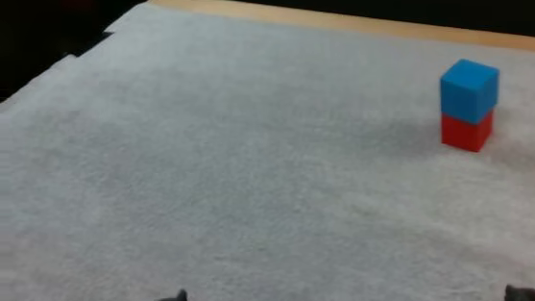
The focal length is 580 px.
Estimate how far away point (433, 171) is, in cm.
57.0
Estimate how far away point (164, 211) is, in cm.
59.1
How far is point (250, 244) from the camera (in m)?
0.539
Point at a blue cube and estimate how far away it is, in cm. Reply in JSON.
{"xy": [468, 87], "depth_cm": 53.3}
